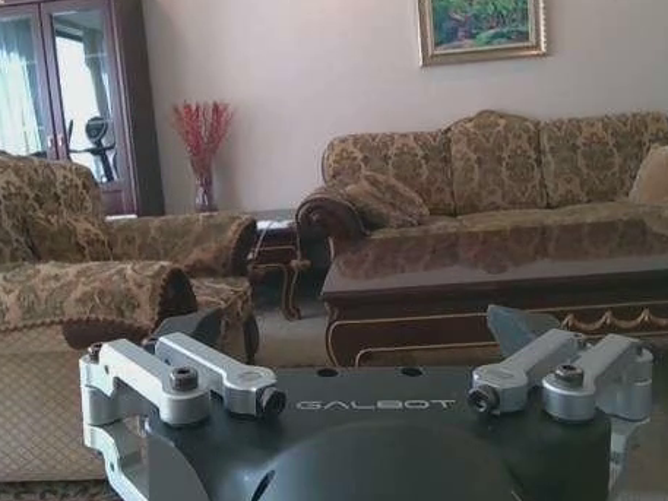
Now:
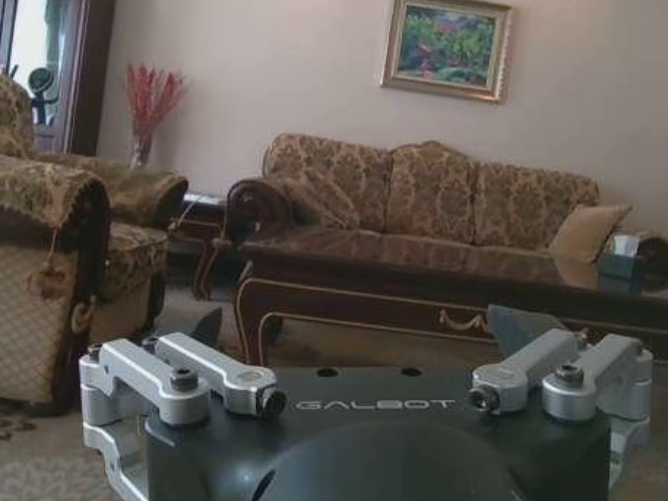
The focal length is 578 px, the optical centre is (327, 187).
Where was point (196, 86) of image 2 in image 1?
[242, 109]
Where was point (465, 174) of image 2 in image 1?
[526, 138]
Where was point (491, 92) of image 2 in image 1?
[537, 46]
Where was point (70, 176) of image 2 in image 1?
[150, 274]
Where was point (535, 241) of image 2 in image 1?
[614, 191]
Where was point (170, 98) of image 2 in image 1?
[219, 127]
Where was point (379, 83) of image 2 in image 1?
[419, 65]
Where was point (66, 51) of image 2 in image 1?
[114, 108]
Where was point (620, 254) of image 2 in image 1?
out of view
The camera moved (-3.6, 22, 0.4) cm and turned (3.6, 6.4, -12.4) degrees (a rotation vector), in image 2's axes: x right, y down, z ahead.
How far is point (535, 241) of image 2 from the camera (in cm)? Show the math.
In image 1: (614, 191)
Lens distortion: small
With the camera's turn undone = (614, 191) rotated by (-3.6, -6.4, 12.4) degrees = (528, 278)
Disparity in y = 278 - 241 = 37 px
Pixels from centre = 278 - 187 = 91 px
Depth = (focal length * move down - pixels from centre * move ahead) / disparity = (578 * 22 - 91 * 0.4) / 37 = (12716 - 36.4) / 37 = 12679.6 / 37 = 342.7 cm
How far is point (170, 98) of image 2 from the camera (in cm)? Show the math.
In image 1: (219, 127)
Lens distortion: small
With the camera's turn undone = (219, 127) rotated by (-3.6, -6.4, 12.4) degrees = (164, 133)
Disparity in y = 133 - 98 = 35 px
Pixels from centre = 133 - 187 = -54 px
Depth = (focal length * move down - pixels from centre * move ahead) / disparity = (578 * 22 - (-54) * 0.4) / 35 = (12716 - (-21.6)) / 35 = 12737.6 / 35 = 363.9 cm
